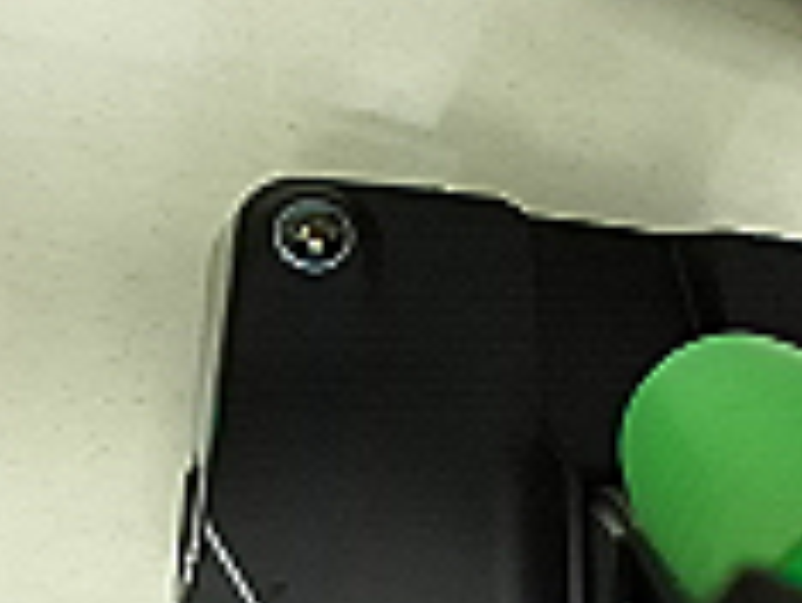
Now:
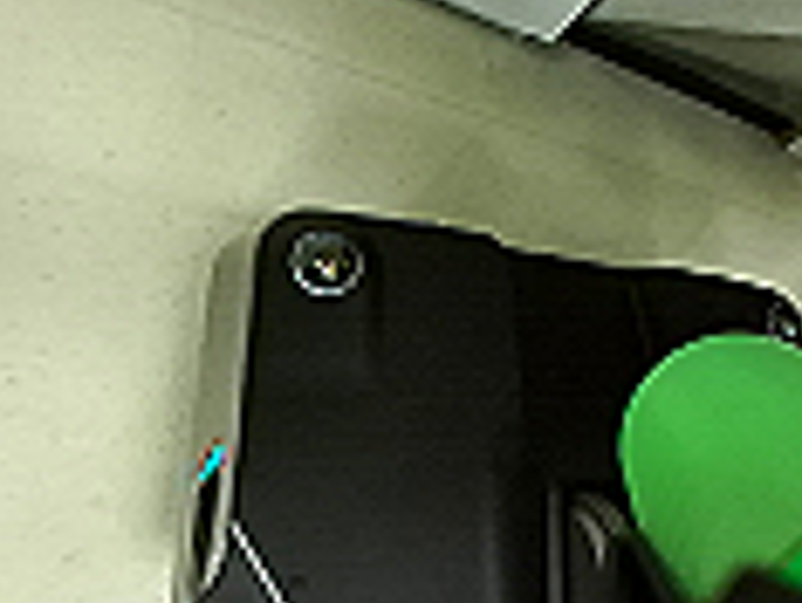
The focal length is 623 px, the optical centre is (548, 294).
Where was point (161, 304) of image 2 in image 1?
[179, 292]
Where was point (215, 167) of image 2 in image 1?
[232, 149]
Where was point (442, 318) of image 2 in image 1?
[445, 293]
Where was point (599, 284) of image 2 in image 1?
[636, 248]
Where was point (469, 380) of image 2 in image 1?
[477, 362]
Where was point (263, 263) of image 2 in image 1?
[243, 239]
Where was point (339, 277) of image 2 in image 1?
[328, 250]
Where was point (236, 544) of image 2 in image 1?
[209, 545]
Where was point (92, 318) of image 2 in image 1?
[111, 308]
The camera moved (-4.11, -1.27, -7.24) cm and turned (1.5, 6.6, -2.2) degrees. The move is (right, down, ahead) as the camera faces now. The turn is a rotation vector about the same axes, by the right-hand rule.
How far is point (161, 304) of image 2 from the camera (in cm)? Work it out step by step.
In image 1: (179, 292)
Lens distortion: small
With the camera's turn undone = (179, 292) rotated by (-1.5, -6.6, 2.2) degrees = (75, 292)
Parallax in x = 75 - 161 = -86 px
Pixels from centre = 75 - 548 = -473 px
Depth = (focal length * move right - pixels from centre * move ahead) / parallax = (623 * (-4.11) - (-473) * (-7.24)) / (-86) = (-2560.53 - 3424.52) / (-86) = -5985.05 / (-86) = 69.6 cm
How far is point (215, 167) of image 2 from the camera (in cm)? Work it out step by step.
In image 1: (232, 149)
Lens distortion: small
With the camera's turn undone = (232, 149) rotated by (-1.5, -6.6, 2.2) degrees = (144, 143)
Parallax in x = 144 - 215 = -71 px
Pixels from centre = 144 - 548 = -404 px
Depth = (focal length * move right - pixels from centre * move ahead) / parallax = (623 * (-4.11) - (-404) * (-7.24)) / (-71) = (-2560.53 - 2924.96) / (-71) = -5485.49 / (-71) = 77.3 cm
